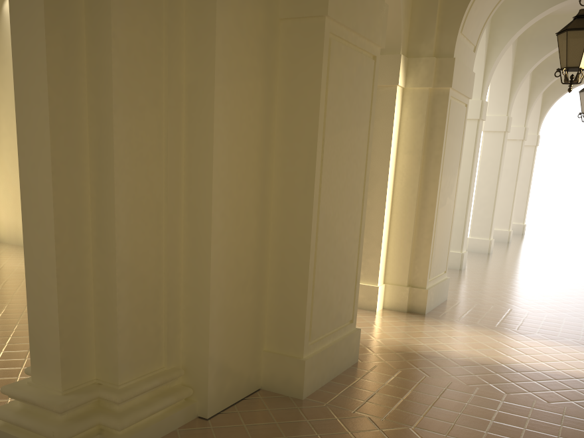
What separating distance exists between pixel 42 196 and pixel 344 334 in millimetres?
3713

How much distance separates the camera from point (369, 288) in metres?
9.67

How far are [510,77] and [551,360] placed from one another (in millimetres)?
11697

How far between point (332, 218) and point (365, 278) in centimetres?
397

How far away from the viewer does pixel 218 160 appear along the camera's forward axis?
4.95 m

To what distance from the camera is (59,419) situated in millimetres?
4267

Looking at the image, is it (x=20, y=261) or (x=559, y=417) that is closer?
(x=559, y=417)

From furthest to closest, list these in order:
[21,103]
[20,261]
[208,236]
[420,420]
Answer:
[20,261] → [420,420] → [208,236] → [21,103]

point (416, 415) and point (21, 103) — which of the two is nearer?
point (21, 103)

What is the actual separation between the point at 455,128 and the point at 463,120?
521mm

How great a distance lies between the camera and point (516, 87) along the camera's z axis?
57.4ft

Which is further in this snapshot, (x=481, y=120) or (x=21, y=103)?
(x=481, y=120)

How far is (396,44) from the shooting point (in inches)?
368

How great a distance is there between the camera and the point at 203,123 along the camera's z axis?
4912 mm

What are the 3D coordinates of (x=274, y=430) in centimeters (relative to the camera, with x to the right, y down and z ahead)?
(-15, 187, 496)

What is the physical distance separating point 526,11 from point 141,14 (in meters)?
11.5

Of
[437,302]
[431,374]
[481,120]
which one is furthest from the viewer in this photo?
[481,120]

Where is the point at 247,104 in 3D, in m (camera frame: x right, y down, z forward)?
(-0.39, -0.97, 5.28)

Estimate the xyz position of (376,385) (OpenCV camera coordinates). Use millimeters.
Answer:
(935, 1822, 6206)

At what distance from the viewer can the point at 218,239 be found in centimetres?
503

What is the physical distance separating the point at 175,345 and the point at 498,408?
3.34m

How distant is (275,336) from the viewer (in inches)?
231

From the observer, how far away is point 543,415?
566 cm
